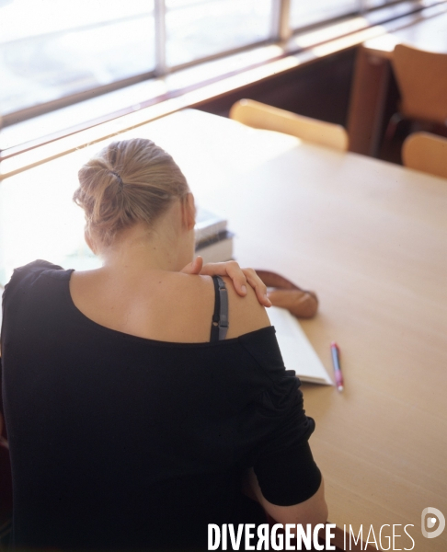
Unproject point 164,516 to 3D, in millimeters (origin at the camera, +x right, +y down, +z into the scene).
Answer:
(-86, 348, 857)

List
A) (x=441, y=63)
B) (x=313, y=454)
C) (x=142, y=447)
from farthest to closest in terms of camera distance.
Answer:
(x=441, y=63) > (x=313, y=454) > (x=142, y=447)

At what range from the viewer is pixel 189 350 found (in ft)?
2.54

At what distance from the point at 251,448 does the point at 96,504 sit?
0.80 feet

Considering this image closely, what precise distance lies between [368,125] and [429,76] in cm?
61

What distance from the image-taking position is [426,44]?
3156mm

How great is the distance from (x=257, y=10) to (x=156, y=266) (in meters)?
2.57

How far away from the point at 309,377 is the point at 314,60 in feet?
7.65

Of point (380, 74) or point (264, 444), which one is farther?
point (380, 74)

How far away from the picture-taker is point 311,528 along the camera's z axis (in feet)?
2.85

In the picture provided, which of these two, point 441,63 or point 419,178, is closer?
point 419,178

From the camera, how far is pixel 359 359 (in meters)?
1.19

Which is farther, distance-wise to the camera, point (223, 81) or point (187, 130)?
point (223, 81)

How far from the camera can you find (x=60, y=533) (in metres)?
0.90

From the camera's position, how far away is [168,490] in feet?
2.74

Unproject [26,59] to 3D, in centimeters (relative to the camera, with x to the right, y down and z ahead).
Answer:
(-60, -66, 180)

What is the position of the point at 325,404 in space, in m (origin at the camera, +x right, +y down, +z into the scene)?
(0.19, 0.23, 1.08)

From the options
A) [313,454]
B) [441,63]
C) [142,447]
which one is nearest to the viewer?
[142,447]

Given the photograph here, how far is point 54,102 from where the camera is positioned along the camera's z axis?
1960 millimetres

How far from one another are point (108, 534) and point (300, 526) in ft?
0.92

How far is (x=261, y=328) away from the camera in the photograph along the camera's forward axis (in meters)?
0.85

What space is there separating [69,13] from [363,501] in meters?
1.70

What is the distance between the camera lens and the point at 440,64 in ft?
9.67
